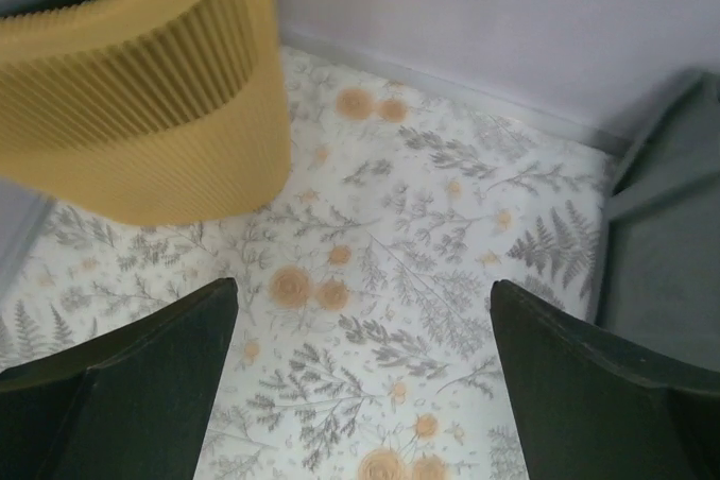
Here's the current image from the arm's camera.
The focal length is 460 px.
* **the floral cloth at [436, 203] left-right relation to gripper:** right
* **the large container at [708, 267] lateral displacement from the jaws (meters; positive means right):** 0.239
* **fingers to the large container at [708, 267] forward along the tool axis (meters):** 0.103
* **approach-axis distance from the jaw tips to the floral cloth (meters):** 0.235
